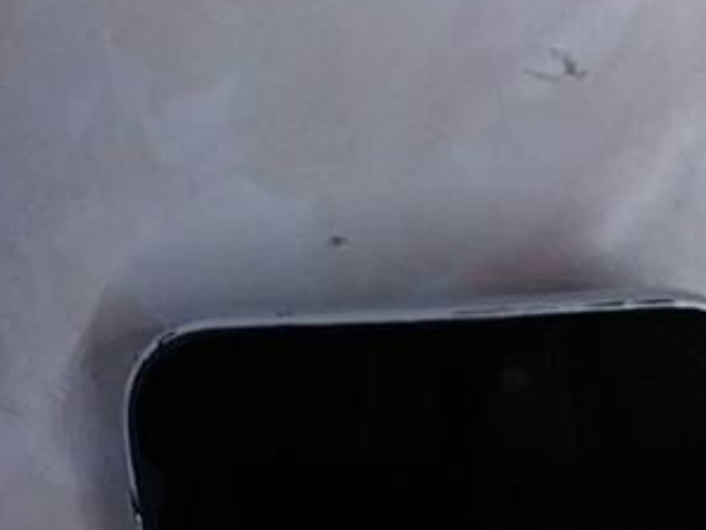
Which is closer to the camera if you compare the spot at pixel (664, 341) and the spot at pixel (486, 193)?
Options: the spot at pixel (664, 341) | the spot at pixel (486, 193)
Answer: the spot at pixel (664, 341)
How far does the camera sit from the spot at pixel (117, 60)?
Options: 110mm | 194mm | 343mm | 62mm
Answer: 110mm
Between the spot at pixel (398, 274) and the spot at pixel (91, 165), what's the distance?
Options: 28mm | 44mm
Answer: 44mm
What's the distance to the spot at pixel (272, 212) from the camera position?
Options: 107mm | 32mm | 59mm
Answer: 107mm
